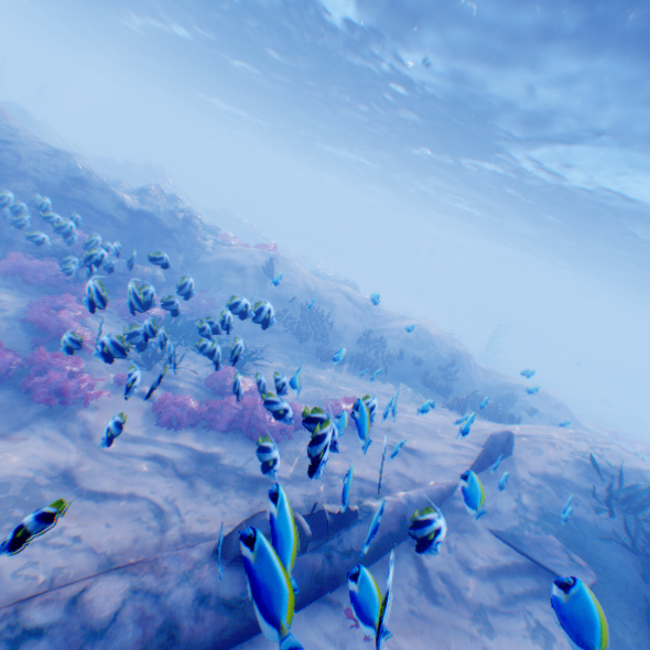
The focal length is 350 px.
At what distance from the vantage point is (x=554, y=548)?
6.89 metres

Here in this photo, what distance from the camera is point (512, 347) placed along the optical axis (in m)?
62.8

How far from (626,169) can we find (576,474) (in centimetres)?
1328

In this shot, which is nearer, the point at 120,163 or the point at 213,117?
the point at 120,163

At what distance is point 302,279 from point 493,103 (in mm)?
11024

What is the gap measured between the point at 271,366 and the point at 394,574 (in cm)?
838

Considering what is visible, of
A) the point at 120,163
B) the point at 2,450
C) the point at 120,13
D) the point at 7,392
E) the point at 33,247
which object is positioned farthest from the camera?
the point at 120,163

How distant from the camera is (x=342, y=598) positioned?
18.7 feet

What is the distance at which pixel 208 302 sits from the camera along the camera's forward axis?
15359 mm

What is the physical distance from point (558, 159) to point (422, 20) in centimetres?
946

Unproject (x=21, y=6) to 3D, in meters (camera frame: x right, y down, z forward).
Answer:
(-27.96, -29.41, 32.15)

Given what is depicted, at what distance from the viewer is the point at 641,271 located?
93.7ft

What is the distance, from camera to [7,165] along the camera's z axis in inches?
458

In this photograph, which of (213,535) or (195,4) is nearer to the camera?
(213,535)

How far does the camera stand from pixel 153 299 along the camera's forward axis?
269 inches

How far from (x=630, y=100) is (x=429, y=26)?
6651 mm

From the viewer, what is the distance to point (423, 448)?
918 cm

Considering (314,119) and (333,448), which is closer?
(333,448)

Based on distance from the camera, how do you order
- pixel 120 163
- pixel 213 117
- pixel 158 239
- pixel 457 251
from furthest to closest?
1. pixel 457 251
2. pixel 213 117
3. pixel 120 163
4. pixel 158 239

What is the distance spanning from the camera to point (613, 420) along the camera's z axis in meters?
35.3

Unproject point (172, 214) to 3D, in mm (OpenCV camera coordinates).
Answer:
(-6504, -4736, 14993)

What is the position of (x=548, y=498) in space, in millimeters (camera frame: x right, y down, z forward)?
(5062, 3927, 8033)

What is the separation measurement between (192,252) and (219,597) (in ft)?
48.1
